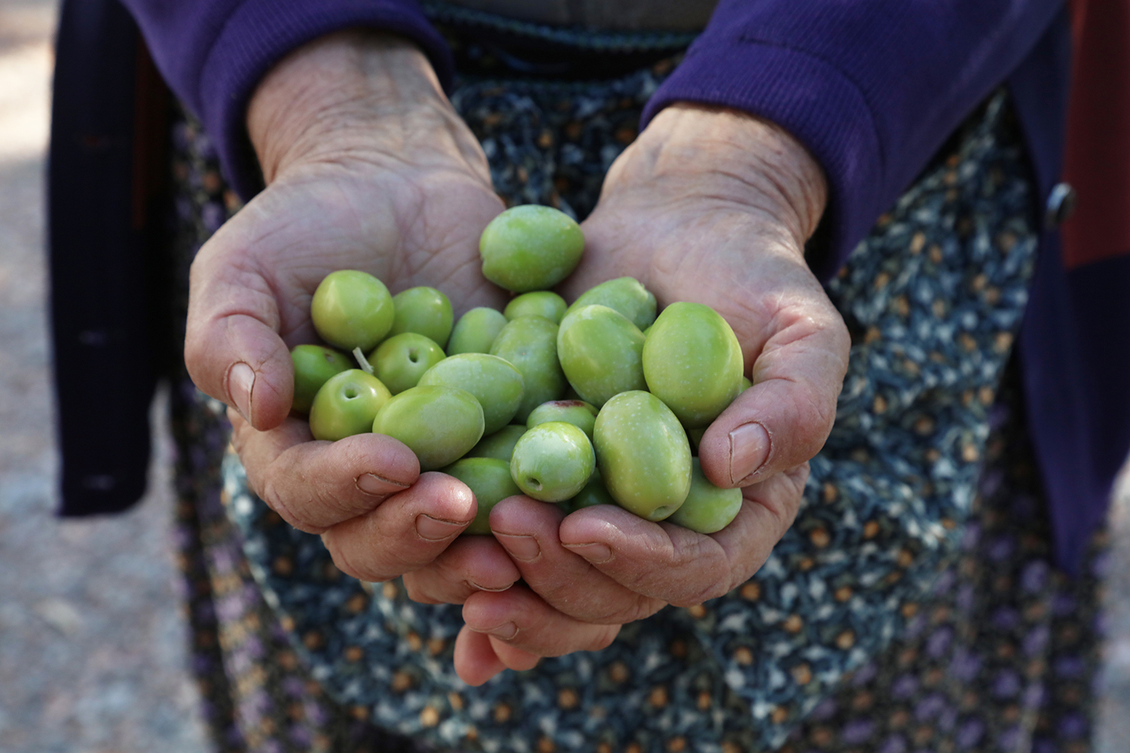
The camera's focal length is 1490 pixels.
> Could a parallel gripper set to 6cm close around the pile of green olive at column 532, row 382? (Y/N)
N.
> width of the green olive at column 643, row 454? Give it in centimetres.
I'd put it at 2.1cm.
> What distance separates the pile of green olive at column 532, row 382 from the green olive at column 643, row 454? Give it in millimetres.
The distance is about 53mm.
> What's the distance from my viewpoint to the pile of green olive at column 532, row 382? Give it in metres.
The camera is 0.389m from the pile of green olive at column 532, row 382.
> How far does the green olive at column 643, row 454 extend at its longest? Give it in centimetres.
3.1cm.
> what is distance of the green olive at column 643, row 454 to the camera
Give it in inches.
It's 13.7in away.
